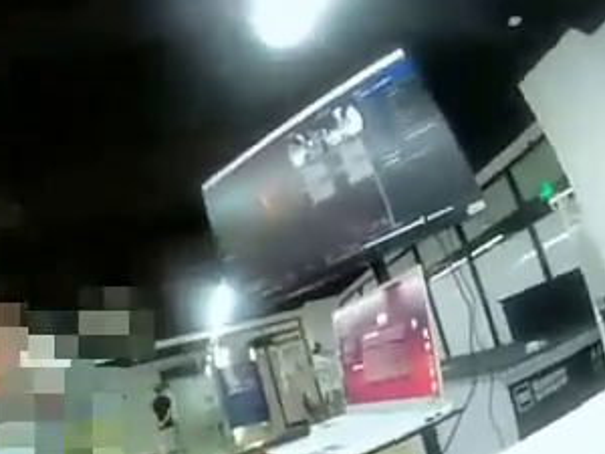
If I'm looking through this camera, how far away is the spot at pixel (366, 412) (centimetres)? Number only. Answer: 82.1
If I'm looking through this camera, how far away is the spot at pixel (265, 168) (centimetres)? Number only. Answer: 94.8
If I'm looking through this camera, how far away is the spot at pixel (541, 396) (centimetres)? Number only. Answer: 200.5
